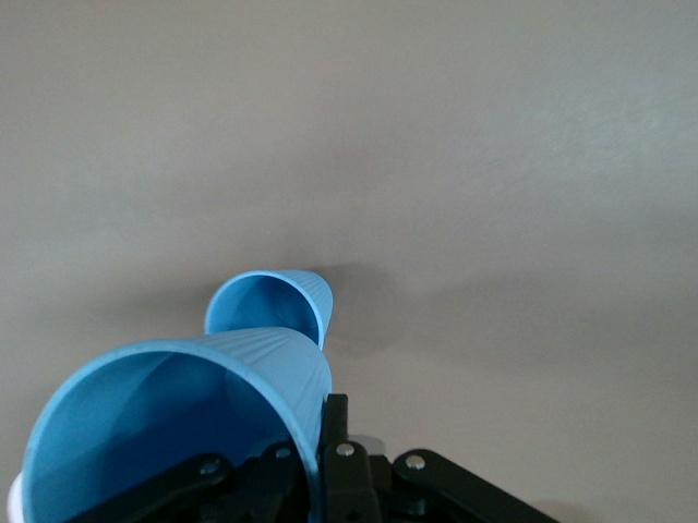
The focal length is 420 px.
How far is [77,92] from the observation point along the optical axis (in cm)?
40.2

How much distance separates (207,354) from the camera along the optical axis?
117mm

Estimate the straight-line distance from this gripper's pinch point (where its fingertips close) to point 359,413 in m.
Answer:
0.250

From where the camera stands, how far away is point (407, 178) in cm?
36.5

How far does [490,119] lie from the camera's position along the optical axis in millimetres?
348

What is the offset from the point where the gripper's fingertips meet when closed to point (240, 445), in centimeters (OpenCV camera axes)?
(-4.2, 2.7, 3.7)

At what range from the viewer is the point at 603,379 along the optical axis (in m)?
0.360

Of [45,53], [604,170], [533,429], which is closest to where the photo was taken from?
[604,170]

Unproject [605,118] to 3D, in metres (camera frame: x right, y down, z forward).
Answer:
(0.203, -0.116, 0.334)

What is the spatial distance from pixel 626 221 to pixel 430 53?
0.212 meters

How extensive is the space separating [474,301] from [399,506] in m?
0.280

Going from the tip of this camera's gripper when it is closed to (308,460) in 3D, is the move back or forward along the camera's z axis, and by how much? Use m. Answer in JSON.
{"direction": "back", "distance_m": 0.052}

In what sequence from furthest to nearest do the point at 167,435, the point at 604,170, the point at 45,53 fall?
the point at 45,53, the point at 604,170, the point at 167,435

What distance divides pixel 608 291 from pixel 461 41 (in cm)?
24.0

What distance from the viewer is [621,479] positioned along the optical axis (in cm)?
36.9

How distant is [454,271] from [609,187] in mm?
141

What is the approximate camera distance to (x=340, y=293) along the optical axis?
38.7cm

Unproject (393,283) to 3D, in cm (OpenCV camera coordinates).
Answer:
(3.7, 1.8, 37.8)

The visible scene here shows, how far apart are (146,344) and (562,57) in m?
0.363

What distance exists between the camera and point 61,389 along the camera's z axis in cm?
12.3

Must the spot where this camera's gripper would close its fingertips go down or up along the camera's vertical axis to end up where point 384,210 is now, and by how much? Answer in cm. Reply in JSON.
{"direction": "up", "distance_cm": 10.6}

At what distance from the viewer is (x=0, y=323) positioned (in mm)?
450

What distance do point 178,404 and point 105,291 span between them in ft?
1.001

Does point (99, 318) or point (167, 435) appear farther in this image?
point (99, 318)

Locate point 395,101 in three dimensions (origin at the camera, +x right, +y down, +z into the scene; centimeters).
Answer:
(3.7, -13.7, 35.8)

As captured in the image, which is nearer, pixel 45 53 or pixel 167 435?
pixel 167 435
